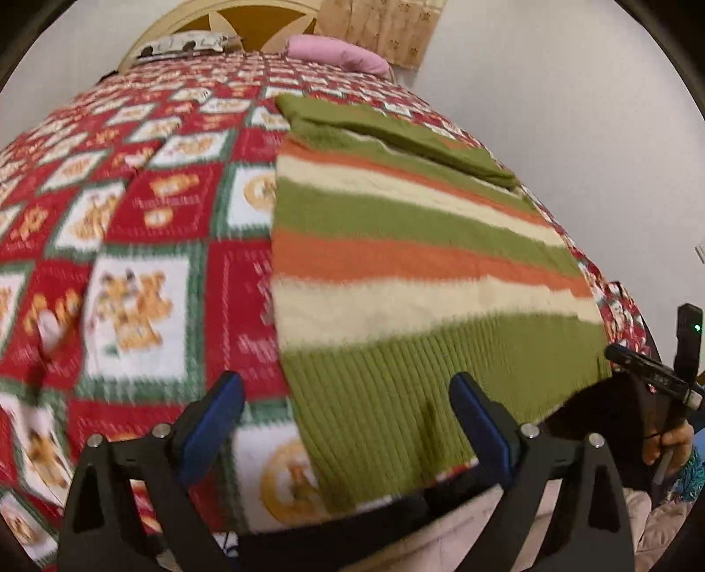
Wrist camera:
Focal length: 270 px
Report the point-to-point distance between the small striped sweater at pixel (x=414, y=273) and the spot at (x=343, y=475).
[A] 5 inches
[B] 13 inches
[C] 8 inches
A
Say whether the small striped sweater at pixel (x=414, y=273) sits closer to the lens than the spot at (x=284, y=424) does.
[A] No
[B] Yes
A
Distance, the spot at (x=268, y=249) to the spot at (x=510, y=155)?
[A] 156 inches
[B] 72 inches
B
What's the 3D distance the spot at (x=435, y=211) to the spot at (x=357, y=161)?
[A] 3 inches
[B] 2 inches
A
